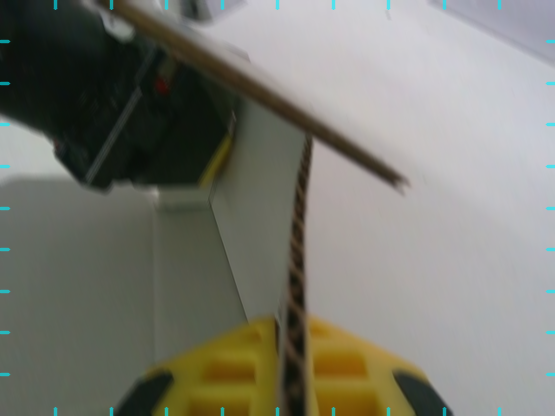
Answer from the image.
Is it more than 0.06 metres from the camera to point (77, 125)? yep
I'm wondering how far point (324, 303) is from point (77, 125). 0.164 metres
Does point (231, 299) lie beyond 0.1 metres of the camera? yep
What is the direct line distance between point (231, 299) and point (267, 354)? 0.145 metres
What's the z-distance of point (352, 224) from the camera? 0.240 metres
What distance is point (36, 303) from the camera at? 0.208 metres
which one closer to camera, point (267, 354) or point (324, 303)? point (267, 354)
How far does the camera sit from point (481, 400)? 0.190 metres
